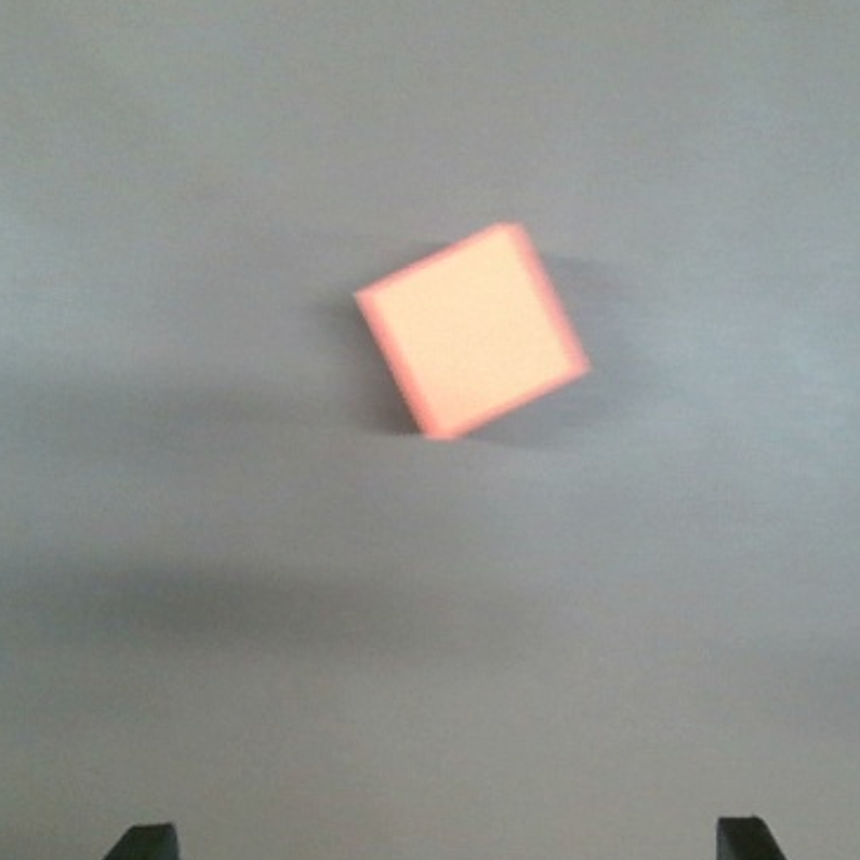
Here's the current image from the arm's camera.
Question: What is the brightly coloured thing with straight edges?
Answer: It is a block that looks like a cube.

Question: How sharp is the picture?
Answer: Somewhat soft and grainy.

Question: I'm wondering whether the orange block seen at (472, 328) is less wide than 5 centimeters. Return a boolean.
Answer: False

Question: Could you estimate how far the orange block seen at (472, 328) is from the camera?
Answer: 33.0 centimeters.

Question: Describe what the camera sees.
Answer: A single peach-orange block sits at an angle on a plain grey surface, a little above the middle of the view. Soft shadows fall around it and across the surface. Two dark tips, likely the gripper's fingers, poke in at the bottom edge.

